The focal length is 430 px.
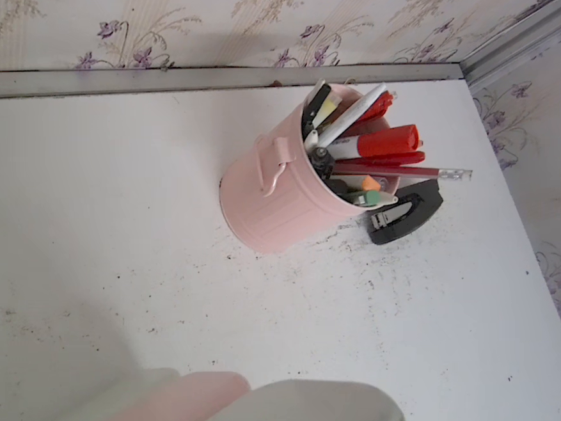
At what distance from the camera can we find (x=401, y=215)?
50.8 centimetres

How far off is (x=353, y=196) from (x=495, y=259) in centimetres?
35.9

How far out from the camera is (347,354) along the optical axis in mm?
432

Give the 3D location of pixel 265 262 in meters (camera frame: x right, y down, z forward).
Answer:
(-0.017, 0.046, 0.409)

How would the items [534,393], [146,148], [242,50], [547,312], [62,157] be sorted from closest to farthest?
1. [62,157]
2. [146,148]
3. [242,50]
4. [534,393]
5. [547,312]

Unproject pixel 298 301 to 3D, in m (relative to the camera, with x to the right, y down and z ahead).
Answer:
(0.013, 0.081, 0.417)

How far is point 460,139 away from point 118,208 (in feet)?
1.588

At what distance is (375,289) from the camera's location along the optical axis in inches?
18.92

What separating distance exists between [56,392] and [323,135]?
0.887 feet

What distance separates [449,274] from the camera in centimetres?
55.7

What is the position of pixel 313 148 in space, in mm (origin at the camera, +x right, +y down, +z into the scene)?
(18, -39, 320)

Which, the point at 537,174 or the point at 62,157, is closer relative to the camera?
the point at 62,157

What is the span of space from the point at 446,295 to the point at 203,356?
310 millimetres

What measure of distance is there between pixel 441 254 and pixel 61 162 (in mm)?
432

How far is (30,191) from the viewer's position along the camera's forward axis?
0.297m

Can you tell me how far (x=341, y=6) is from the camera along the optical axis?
494mm

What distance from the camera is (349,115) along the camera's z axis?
35.5 centimetres

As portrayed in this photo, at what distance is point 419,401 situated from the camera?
469 millimetres

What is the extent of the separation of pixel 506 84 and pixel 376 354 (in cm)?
48.1

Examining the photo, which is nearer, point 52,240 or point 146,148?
point 52,240

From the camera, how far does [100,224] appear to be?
12.71 inches

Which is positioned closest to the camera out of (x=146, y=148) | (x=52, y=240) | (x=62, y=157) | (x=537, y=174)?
(x=52, y=240)

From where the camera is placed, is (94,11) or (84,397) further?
(94,11)
